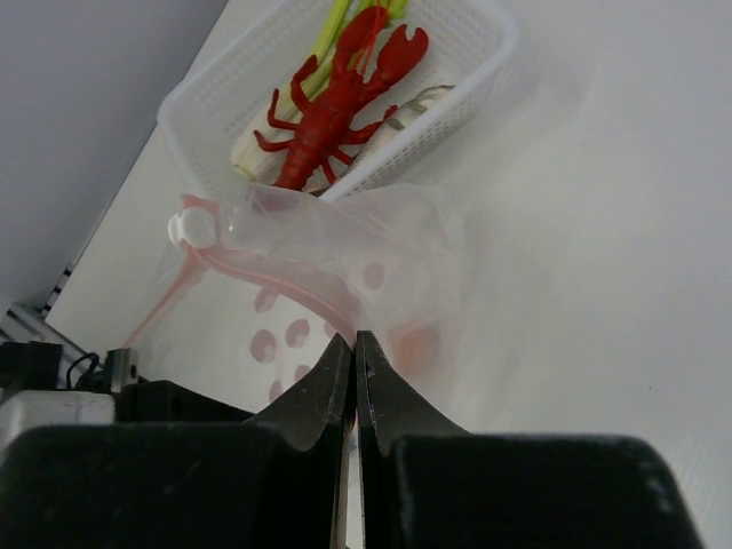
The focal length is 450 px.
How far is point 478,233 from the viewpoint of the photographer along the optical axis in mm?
467

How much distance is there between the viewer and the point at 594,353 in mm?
400

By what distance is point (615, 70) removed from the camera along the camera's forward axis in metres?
0.467

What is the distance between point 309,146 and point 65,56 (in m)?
0.409

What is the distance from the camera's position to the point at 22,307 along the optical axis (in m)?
0.673

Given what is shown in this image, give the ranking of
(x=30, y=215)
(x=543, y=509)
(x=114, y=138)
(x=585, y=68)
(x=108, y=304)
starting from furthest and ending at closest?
(x=114, y=138) → (x=30, y=215) → (x=108, y=304) → (x=585, y=68) → (x=543, y=509)

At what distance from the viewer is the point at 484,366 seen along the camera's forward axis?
42.9 centimetres

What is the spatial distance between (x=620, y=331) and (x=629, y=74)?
0.271 m

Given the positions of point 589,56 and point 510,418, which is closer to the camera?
point 510,418

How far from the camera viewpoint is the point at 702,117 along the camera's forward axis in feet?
1.395

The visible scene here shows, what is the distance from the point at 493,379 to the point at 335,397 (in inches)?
14.33

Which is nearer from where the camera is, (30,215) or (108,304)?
(108,304)

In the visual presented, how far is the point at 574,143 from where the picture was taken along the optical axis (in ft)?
1.507

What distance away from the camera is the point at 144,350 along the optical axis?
1.867 feet

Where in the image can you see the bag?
(343, 233)

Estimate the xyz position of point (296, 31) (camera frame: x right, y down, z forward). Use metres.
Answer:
(-0.084, -0.302, 0.543)

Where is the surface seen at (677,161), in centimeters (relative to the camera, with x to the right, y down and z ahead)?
(29.7, -11.1, 42.2)

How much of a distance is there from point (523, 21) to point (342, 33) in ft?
0.697
